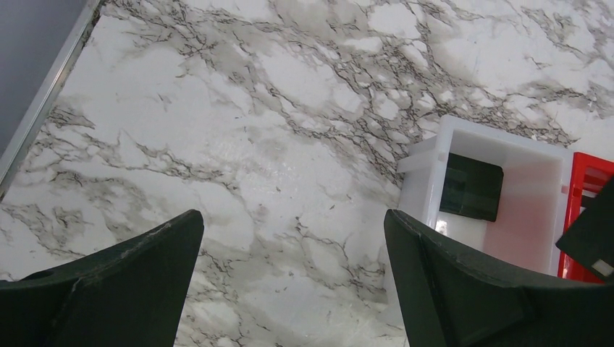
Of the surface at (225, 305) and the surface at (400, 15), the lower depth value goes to the surface at (225, 305).
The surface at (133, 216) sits 11.2 in from the camera.
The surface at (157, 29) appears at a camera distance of 11.8 in.
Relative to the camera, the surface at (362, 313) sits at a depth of 12.0 in.
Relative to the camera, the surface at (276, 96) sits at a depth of 12.2 in.
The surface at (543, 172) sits 10.8 in from the camera.
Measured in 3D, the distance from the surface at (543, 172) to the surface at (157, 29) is 15.0 in.
